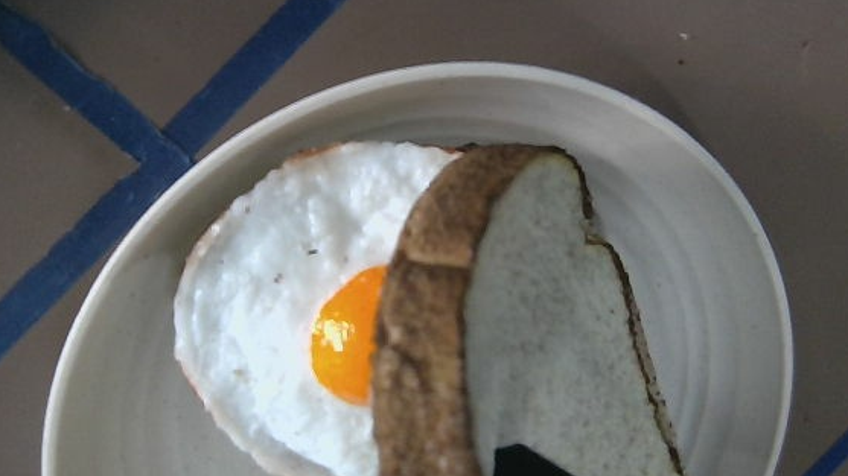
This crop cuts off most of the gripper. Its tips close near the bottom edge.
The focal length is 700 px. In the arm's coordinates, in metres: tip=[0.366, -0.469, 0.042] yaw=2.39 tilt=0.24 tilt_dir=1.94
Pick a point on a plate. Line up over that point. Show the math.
Plate: pixel (140, 470)
Where the gripper would land: (418, 385)
Offset right in the picture: about -0.075 m
Offset up in the picture: about -0.010 m
Picture right, in the arm's axes = (cos(yaw), sin(yaw)) = (cos(2.39), sin(2.39)) = (-0.731, 0.683)
Picture up, in the arm's axes = (-sin(yaw), cos(yaw)) = (-0.683, -0.731)
Move = offset right * picture right + offset up * picture up = -0.075 * (-0.731, 0.683) + (-0.010) * (-0.683, -0.731) = (0.062, -0.044) m
Goal = tip + move = (0.366, -0.469) + (0.062, -0.044) = (0.428, -0.513) m
Length of the move = sqrt(0.062^2 + (-0.044)^2) = 0.076 m
Already lined up (within 0.02 m)? 0.076 >= 0.02, so no
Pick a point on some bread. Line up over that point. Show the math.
Bread: pixel (509, 336)
Where the gripper would land: (418, 385)
Offset right in the picture: about 0.005 m
Offset up in the picture: about 0.039 m
Picture right, in the arm's axes = (cos(yaw), sin(yaw)) = (cos(2.39), sin(2.39)) = (-0.731, 0.683)
Picture up, in the arm's axes = (-sin(yaw), cos(yaw)) = (-0.683, -0.731)
Move = offset right * picture right + offset up * picture up = 0.005 * (-0.731, 0.683) + 0.039 * (-0.683, -0.731) = (-0.030, -0.025) m
Goal = tip + move = (0.366, -0.469) + (-0.030, -0.025) = (0.336, -0.494) m
Length of the move = sqrt((-0.030)^2 + (-0.025)^2) = 0.039 m
Already lined up (within 0.02 m)? 0.039 >= 0.02, so no
